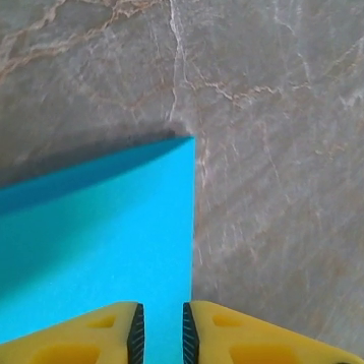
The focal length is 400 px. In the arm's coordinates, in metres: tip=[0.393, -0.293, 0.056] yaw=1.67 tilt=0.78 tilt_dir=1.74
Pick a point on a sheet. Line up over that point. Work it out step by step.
Sheet: at (31, 261)
Where the gripper would land: (82, 258)
Gap right in the picture ~ -0.014 m
Gap up in the picture ~ 0.006 m
Picture right, in the arm's axes = (cos(yaw), sin(yaw)) = (cos(1.67), sin(1.67)) = (-0.099, 0.995)
Picture up, in the arm's axes = (-sin(yaw), cos(yaw)) = (-0.995, -0.099)
Move = gap right * picture right + gap up * picture up = -0.014 * (-0.099, 0.995) + 0.006 * (-0.995, -0.099) = (-0.005, -0.015) m
Goal = tip + move = (0.393, -0.293) + (-0.005, -0.015) = (0.388, -0.308) m
Distance to move = sqrt((-0.005)**2 + (-0.015)**2) = 0.016 m
Lined up already (within 0.02 m)? 0.016 < 0.02, so yes
